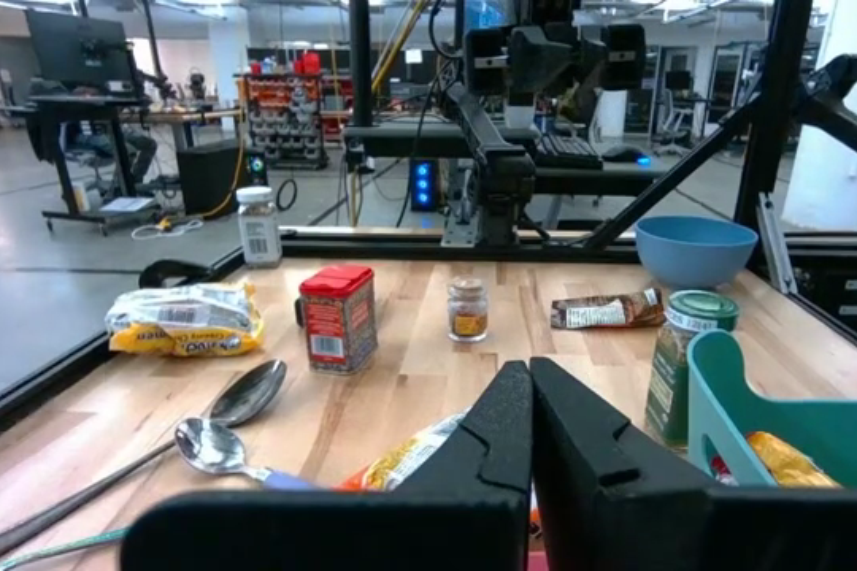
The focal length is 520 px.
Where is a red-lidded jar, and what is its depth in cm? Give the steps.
Position in the image: (337, 322)
Edge pixels: (333, 267), (340, 373)
Apparent span = sqrt((340 - 333)^2 + (373 - 267)^2) = 106 px
Physical span: about 9.4 cm
Distance = focal length * physical span / apparent span = 520 * 9.4 / 106 = 46.1 cm
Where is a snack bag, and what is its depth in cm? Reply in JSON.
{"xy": [192, 319], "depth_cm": 47.4}
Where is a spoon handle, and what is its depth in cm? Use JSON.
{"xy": [37, 524], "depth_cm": 29.5}
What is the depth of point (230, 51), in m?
4.373
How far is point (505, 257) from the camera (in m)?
0.759
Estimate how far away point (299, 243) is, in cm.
77.4
